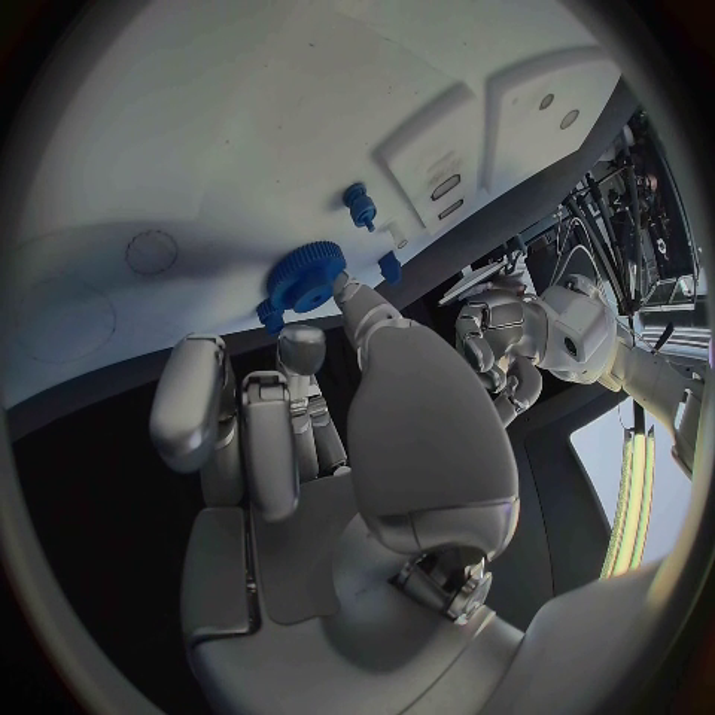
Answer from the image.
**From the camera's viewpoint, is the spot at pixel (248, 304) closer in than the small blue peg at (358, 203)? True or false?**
false

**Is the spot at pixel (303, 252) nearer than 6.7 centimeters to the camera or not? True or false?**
false

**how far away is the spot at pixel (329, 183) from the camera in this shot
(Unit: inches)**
Somewhere near 3.1 inches.

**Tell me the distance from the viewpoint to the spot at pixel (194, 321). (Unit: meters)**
0.108 meters.

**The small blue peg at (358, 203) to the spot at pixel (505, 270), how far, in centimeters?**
Estimated: 162.7 centimeters.

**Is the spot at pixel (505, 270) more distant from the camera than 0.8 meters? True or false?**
true

